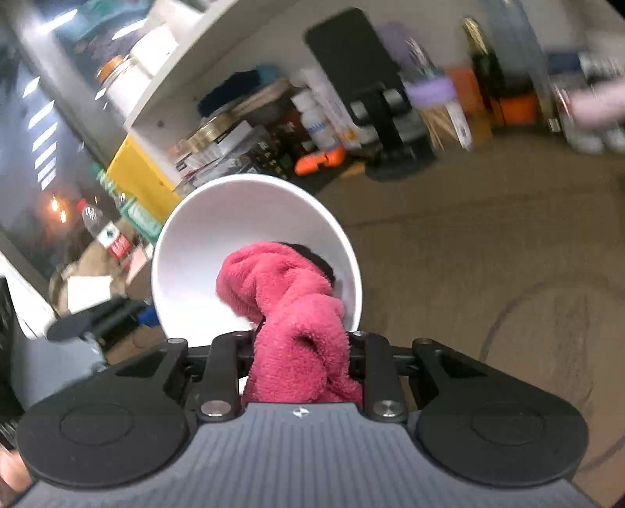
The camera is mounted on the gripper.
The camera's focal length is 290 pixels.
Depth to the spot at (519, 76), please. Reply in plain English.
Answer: 19.6 centimeters, roughly.
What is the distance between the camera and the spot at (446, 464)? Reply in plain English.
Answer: It's about 3.6 centimeters away.
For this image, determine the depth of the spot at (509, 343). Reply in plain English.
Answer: Approximately 11.3 centimeters.
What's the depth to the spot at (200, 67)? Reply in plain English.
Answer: Roughly 38.1 centimeters.
